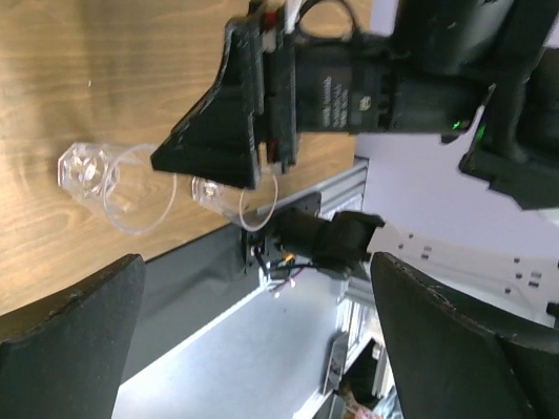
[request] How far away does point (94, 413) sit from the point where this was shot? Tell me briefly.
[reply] I'd say 103 mm.
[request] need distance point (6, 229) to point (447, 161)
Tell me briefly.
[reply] That's roughly 697 mm.
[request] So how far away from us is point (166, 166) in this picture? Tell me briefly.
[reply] Estimated at 278 mm.
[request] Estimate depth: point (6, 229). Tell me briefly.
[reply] It's about 277 mm away.
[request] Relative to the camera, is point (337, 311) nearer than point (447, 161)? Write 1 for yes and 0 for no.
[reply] 0
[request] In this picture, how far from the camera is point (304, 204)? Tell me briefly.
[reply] Roughly 638 mm.
